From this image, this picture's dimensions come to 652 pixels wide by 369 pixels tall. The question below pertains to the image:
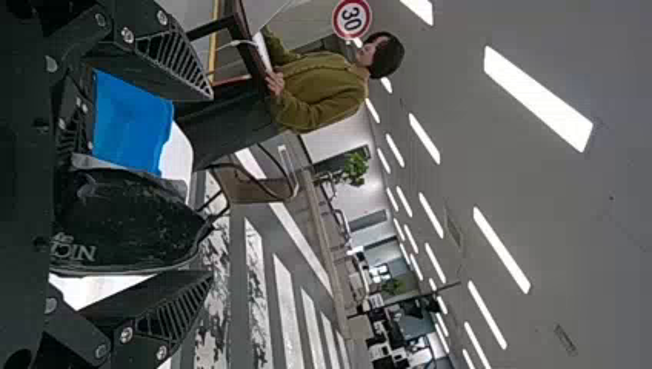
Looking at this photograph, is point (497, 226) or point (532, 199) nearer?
point (532, 199)

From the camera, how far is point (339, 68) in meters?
1.787

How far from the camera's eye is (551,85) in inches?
96.08

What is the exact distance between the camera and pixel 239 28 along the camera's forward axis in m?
1.247

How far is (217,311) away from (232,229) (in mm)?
910

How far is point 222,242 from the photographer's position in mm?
2671

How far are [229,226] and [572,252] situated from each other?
300.7cm

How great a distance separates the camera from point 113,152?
56.9 cm

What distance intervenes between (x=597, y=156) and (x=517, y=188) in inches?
49.55

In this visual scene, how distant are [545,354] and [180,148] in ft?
16.576

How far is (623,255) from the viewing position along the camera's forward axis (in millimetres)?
2307

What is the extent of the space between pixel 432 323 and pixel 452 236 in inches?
137.79

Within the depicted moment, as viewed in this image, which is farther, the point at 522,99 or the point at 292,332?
the point at 292,332

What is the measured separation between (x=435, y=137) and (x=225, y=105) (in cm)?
450.7

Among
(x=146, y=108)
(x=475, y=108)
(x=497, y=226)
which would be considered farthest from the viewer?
(x=497, y=226)

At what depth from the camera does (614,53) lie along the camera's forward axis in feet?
6.151

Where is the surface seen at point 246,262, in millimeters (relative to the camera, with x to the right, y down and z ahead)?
(-763, 716, 3015)

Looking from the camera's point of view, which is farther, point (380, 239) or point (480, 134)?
point (380, 239)

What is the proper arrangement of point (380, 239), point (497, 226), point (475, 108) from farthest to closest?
point (380, 239), point (497, 226), point (475, 108)

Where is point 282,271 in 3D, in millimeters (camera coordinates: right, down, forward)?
(-578, 1044, 3939)

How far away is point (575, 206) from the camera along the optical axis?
8.624ft

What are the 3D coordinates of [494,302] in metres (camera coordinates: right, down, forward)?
(2.678, 1.959, 5.446)

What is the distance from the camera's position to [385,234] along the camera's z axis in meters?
7.852
